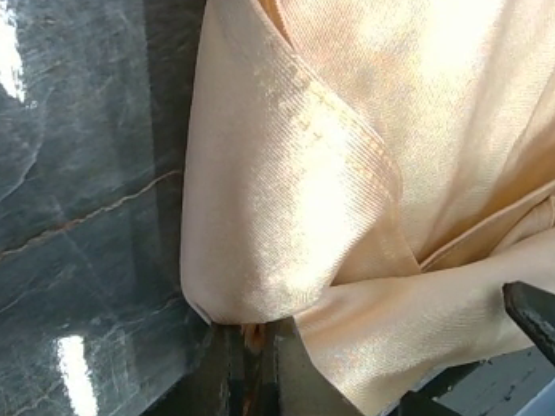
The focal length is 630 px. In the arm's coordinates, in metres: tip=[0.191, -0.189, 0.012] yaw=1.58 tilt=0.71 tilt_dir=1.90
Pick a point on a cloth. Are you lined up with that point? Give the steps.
Cloth: at (455, 52)
Spot straight below the gripper: (233, 305)
Gap right in the picture: about 0.070 m
Gap up in the picture: about 0.047 m
Picture right, in the arm's axes = (cos(yaw), sin(yaw)) = (cos(1.58), sin(1.58)) = (-0.009, 1.000)
Picture up, in the arm's axes = (-sin(yaw), cos(yaw)) = (-1.000, -0.009)
Move = gap right * picture right + gap up * picture up = 0.070 * (-0.009, 1.000) + 0.047 * (-1.000, -0.009) = (-0.048, 0.070) m
Target = tip + move = (0.191, -0.189) + (-0.048, 0.070) = (0.143, -0.119) m
Length of the move = sqrt((-0.048)^2 + 0.070^2) = 0.085 m
Lined up (within 0.02 m)? 0.085 >= 0.02, so no
